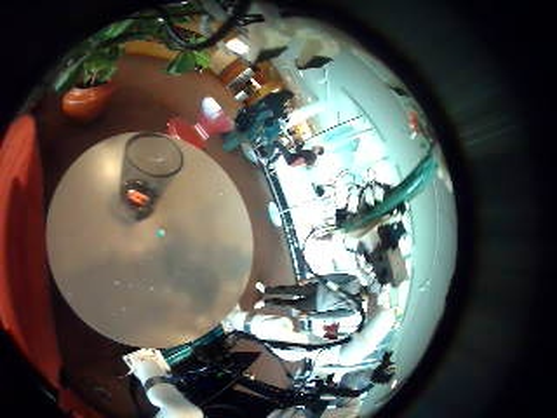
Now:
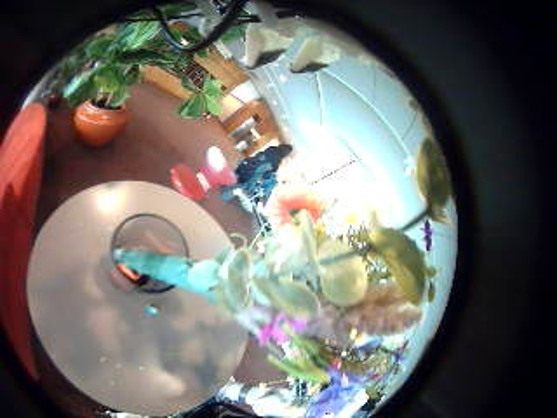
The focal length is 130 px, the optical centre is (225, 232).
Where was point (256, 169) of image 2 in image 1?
[257, 117]
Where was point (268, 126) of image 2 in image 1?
[269, 75]
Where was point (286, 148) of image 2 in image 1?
[287, 95]
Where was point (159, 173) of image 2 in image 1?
[154, 130]
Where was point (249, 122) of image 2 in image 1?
[247, 72]
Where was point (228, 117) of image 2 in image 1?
[224, 69]
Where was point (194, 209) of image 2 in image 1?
[192, 151]
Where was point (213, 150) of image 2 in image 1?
[209, 101]
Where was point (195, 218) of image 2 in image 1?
[194, 158]
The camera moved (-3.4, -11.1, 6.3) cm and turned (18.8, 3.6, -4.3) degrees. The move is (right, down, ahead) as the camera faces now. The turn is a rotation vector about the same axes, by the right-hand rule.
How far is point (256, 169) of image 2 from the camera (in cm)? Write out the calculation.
In image 1: (257, 117)
Lens distortion: too large to triangulate
Estimated depth ≈ 212.8 cm
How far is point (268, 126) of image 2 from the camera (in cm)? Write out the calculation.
In image 1: (269, 75)
Lens distortion: too large to triangulate
Estimated depth ≈ 501.4 cm
